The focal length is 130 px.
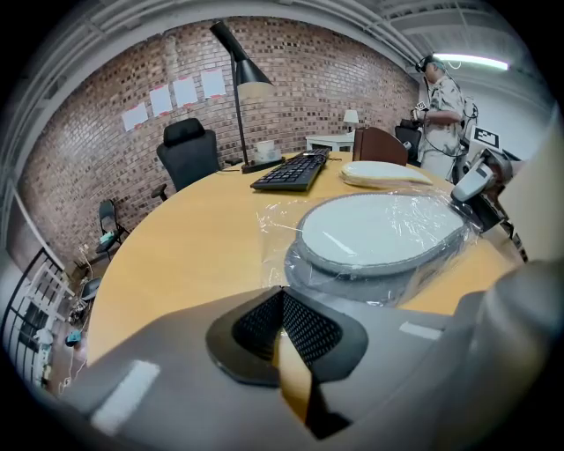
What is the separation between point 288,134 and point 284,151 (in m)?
0.212

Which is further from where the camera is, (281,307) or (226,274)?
(226,274)

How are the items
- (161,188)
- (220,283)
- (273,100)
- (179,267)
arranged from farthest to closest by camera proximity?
(273,100) → (161,188) → (179,267) → (220,283)

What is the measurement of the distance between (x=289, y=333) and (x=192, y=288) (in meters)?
0.113

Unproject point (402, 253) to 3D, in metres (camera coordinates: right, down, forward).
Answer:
(0.117, 0.030, 0.100)

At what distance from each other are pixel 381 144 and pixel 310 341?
46.6cm

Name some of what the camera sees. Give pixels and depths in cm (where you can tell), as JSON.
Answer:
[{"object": "white side table", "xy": [340, 140], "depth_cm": 114.4}, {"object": "office chair", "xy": [188, 151], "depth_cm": 89.6}, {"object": "brick wall", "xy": [309, 78]}, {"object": "lamp", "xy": [249, 74]}]

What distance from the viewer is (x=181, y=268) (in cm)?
14.8

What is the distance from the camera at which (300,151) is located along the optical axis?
1597 mm

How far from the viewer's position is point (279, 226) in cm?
18.8

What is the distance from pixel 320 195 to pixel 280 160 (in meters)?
0.310

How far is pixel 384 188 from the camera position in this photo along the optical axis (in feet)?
0.787

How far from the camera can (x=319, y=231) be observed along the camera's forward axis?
0.129m

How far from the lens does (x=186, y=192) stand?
398 mm

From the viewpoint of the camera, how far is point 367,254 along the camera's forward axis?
107 millimetres

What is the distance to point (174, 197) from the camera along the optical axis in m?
0.384

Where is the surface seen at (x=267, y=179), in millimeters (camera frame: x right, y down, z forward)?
(-30, -98, 289)

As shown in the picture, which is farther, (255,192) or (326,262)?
(255,192)
